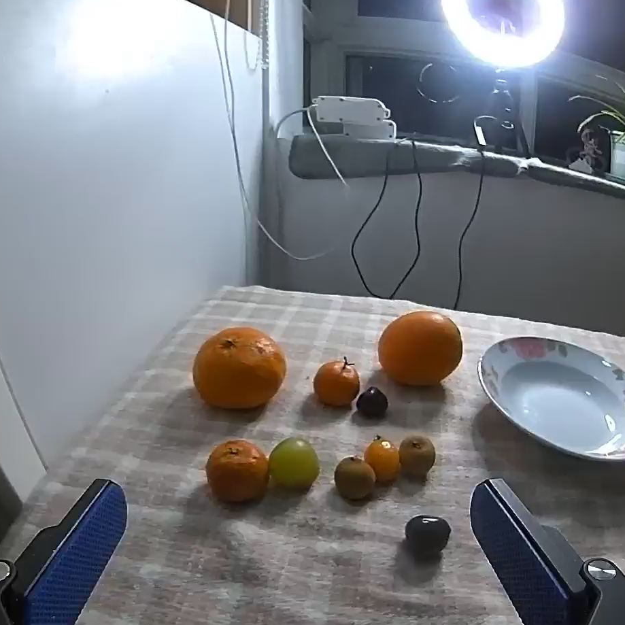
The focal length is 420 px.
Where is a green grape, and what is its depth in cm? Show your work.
Pixel: (293, 460)
Edge pixels: (294, 438), (294, 489)
Apparent size = 489 - 438 = 51 px
Real size ~ 3.2 cm
Depth = focal length * real size / apparent size = 420 * 3.2 / 51 = 26.4 cm
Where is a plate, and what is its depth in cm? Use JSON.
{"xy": [562, 392], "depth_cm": 33.5}
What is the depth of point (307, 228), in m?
0.754
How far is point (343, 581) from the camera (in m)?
0.199
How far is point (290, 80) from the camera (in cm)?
76.0
